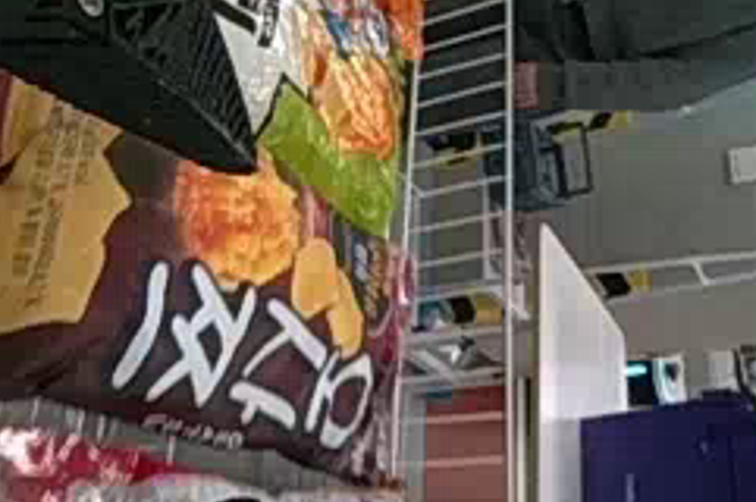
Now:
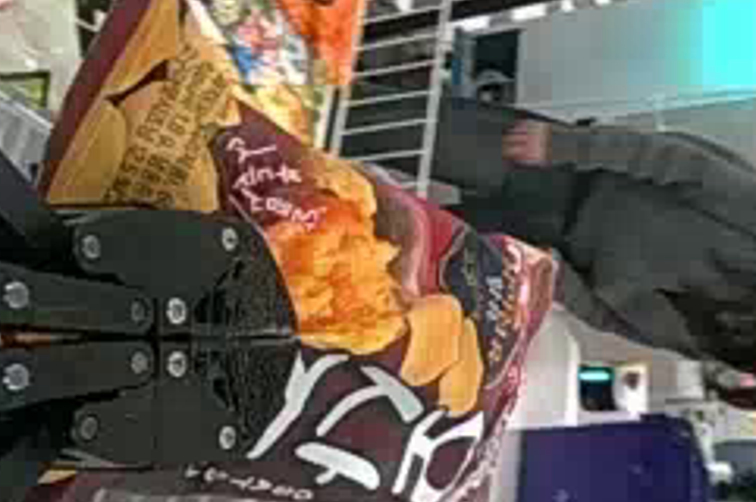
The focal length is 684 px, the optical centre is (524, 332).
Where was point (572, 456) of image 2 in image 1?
[635, 440]
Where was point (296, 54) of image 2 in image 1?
[379, 25]
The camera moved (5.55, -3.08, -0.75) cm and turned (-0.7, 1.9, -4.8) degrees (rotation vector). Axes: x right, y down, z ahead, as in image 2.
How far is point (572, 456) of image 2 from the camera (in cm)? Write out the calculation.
Same point in image 1: (635, 440)
Lens distortion: small
Without the rotation = (635, 440) rotated by (0.7, -1.9, 4.8) degrees = (603, 439)
Parallax in x = 603 − 572 = 31 px
Pixels from centre = 603 − 524 = 79 px
Depth = (focal length × move right − pixels from centre × move ahead) / parallax = (684 × 5.55 − 79 × (-0.75)) / 31 = (3796.2 − (-59.25)) / 31 = 3855.45 / 31 = 124.4 cm
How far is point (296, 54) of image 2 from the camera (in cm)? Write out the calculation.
Same point in image 1: (379, 25)
Lens distortion: small
Without the rotation = (379, 25) rotated by (0.7, -1.9, 4.8) degrees = (381, 1)
Parallax in x = 381 − 296 = 85 px
Pixels from centre = 381 − 524 = -143 px
Depth = (focal length × move right − pixels from centre × move ahead) / parallax = (684 × 5.55 − (-143) × (-0.75)) / 85 = (3796.2 − 107.25) / 85 = 3688.95 / 85 = 43.4 cm
